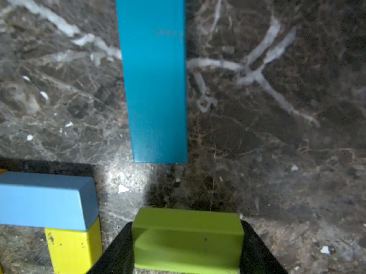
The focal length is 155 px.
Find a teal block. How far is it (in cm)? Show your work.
Location: (154, 80)
Edges: (124, 82), (185, 81)
Span in pixels = √((185 - 124)² + (82 - 81)²) = 61 px
True span ≈ 2.9 cm
Depth = focal length · true span / span in pixels = 155 · 2.9 / 61 = 7.4 cm
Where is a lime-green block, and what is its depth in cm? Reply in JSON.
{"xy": [187, 239], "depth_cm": 8.1}
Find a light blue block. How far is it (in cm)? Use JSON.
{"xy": [38, 199], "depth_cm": 9.3}
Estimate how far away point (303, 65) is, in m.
0.080
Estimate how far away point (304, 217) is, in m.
0.104
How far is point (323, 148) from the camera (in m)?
0.091
